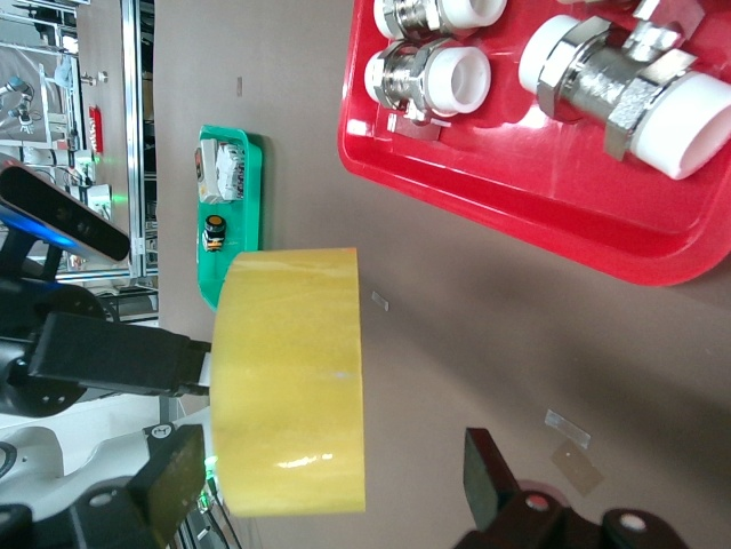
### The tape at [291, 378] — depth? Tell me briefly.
Measured from the camera, the tape at [291, 378] is 0.155 m away.

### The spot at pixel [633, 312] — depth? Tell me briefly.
Measured from the camera, the spot at pixel [633, 312] is 0.248 m away.

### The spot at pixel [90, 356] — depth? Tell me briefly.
Measured from the camera, the spot at pixel [90, 356] is 0.217 m away.

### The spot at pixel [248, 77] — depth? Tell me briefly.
Measured from the camera, the spot at pixel [248, 77] is 0.688 m away.

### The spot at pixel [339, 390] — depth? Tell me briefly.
Measured from the camera, the spot at pixel [339, 390] is 0.152 m away.

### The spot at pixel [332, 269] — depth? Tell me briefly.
Measured from the camera, the spot at pixel [332, 269] is 0.180 m away.

